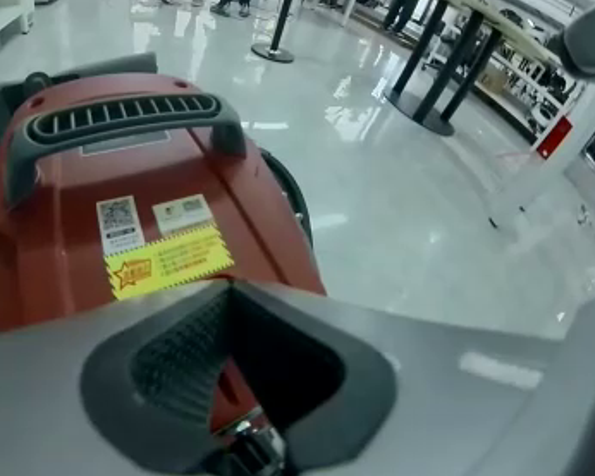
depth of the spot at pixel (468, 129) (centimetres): 181.9
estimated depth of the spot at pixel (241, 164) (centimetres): 16.3
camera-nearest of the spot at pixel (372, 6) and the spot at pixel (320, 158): spot at pixel (320, 158)
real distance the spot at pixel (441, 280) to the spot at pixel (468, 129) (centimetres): 164.9
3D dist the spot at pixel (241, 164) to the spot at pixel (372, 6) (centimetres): 632.1
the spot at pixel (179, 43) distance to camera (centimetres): 108.1
